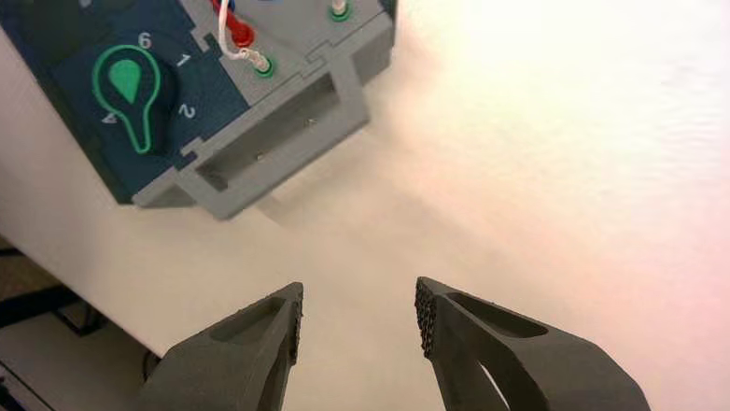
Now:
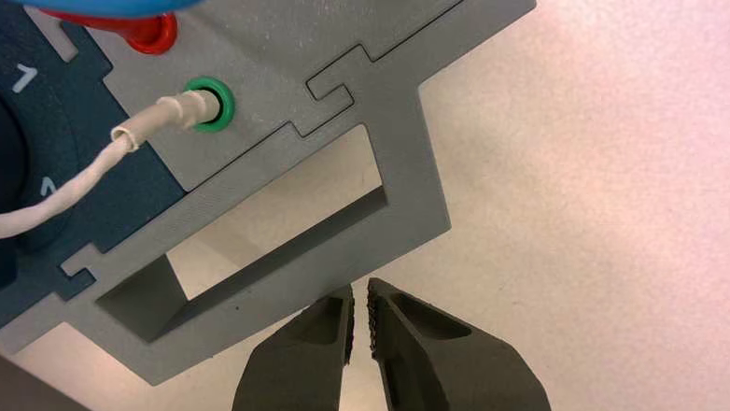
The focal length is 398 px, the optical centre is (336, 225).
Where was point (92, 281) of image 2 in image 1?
[195, 157]
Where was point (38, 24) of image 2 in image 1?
[195, 37]
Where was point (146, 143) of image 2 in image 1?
[234, 85]
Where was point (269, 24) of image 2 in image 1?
[291, 35]
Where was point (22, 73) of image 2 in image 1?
[183, 57]
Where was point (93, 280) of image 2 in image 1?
[196, 157]
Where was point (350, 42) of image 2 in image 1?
[323, 40]
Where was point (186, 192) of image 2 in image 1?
[249, 107]
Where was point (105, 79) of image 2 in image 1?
[219, 59]
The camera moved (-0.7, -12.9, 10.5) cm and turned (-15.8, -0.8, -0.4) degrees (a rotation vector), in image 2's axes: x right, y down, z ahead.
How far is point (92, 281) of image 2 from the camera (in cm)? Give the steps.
Match in image 1: (195, 157)
Lens distortion: small
Corrected for the turn = (195, 157) rotated by (15.8, 0.8, 0.4) degrees = (190, 35)
Shift in y = 35 - 281 = -246 px
Pixels from centre = 35 - 225 = -190 px
Depth = (focal length * move down - pixels from centre * move ahead) / shift = (398 * (-12.9) - (-190) * 10.5) / (-246) = (-5134.2 - (-1995)) / (-246) = -3139.2 / (-246) = 12.8 cm
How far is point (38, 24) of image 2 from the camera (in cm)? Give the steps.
Match in image 1: (195, 37)
Lens distortion: small
Corrected for the turn = (195, 37) rotated by (15.8, 0.8, 0.4) degrees = (176, -122)
Shift in y = -122 - 24 = -146 px
Pixels from centre = -122 - 225 = -347 px
Depth = (focal length * move down - pixels from centre * move ahead) / shift = (398 * (-12.9) - (-347) * 10.5) / (-146) = (-5134.2 - (-3643.5)) / (-146) = -1490.7 / (-146) = 10.2 cm
